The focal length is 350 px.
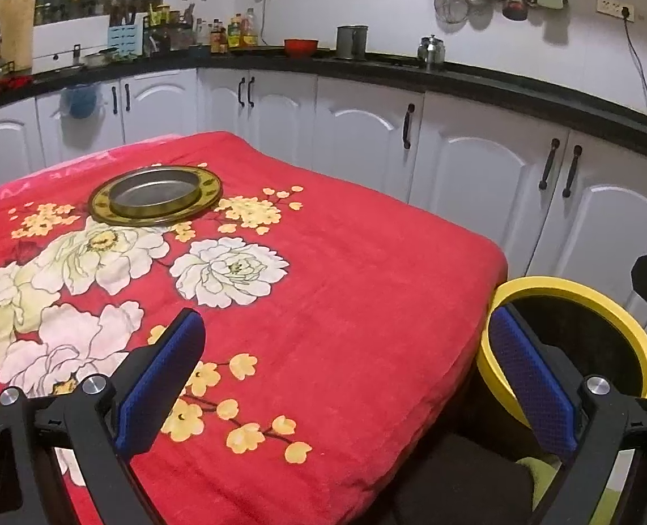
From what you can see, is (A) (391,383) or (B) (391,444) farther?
(A) (391,383)

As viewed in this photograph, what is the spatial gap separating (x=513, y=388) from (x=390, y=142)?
37.24 inches

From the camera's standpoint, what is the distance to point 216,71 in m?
1.370

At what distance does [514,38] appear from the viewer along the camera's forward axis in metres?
0.971

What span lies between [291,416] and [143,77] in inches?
64.37

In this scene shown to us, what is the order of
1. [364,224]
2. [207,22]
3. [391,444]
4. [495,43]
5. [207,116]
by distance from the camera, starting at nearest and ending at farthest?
[391,444] < [364,224] < [495,43] < [207,116] < [207,22]

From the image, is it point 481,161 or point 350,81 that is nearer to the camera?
point 481,161

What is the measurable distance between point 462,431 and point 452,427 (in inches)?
0.72

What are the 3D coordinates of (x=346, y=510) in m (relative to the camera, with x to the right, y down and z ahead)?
(0.011, 0.147, 0.166)

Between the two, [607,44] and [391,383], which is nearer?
[391,383]

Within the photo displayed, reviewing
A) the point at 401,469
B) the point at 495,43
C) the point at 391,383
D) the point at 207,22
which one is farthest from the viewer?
the point at 207,22

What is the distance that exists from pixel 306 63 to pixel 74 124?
3.410 ft

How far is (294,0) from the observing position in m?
1.546

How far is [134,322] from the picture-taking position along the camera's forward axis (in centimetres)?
25.4

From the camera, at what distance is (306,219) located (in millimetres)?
425

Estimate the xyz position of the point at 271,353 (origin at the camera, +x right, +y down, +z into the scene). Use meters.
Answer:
(-0.038, 0.068, 0.250)

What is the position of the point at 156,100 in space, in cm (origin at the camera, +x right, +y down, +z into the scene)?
(-80.4, -73.6, 138.3)

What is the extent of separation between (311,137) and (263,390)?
1.060 m

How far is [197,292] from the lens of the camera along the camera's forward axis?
295 mm

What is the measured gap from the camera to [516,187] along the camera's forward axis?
0.745 metres

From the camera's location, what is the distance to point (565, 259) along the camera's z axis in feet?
2.369

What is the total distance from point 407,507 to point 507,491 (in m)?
0.092

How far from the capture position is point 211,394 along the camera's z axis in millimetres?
214
